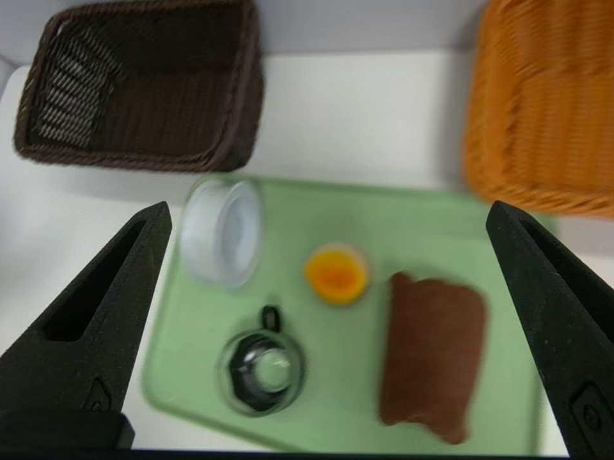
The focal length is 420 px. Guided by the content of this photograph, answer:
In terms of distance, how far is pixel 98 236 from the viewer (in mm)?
528

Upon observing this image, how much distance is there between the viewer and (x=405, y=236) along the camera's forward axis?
1.353ft

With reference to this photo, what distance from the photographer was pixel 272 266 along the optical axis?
0.45m

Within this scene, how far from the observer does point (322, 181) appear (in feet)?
1.49

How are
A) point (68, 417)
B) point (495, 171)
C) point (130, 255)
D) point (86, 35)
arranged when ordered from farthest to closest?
1. point (86, 35)
2. point (495, 171)
3. point (130, 255)
4. point (68, 417)

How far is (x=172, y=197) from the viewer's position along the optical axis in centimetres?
51.0

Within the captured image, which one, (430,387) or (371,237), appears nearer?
(430,387)

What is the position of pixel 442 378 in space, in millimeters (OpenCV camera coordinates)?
(100, 110, 310)

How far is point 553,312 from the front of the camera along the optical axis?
8.7 cm

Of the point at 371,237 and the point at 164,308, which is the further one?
the point at 164,308

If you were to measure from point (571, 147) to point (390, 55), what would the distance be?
213mm

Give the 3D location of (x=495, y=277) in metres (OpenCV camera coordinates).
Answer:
(0.169, 0.043, 0.379)

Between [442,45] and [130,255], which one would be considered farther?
[442,45]

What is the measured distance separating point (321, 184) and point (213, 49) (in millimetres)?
212

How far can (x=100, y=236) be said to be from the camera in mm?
527

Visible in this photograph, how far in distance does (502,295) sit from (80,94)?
55.7cm

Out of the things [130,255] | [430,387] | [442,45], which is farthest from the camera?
[442,45]

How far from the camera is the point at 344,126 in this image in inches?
18.37

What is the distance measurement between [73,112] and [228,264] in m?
0.32

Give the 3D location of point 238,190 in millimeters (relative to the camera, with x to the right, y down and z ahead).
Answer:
(-65, -38, 390)

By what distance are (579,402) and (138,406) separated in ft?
1.53

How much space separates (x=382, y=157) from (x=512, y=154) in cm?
12.2

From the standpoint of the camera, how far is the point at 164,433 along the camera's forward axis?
429 mm
